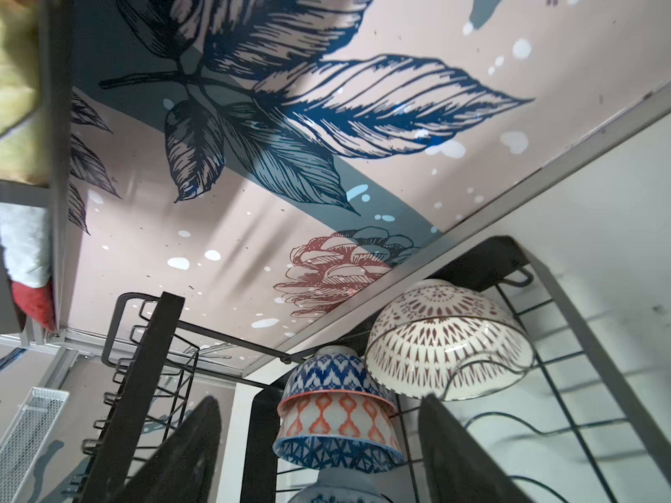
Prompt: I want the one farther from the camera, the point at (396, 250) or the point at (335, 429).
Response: the point at (396, 250)

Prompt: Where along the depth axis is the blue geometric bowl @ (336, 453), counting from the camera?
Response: 25.9 cm

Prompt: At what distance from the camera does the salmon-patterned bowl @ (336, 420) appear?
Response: 23.0 cm

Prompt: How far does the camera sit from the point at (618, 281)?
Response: 20.5 cm

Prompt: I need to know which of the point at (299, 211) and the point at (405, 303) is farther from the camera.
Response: the point at (299, 211)

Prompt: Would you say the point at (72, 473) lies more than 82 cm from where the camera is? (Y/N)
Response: N

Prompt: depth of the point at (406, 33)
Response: 22.1 cm

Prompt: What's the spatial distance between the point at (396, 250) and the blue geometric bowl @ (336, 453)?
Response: 23.6 cm

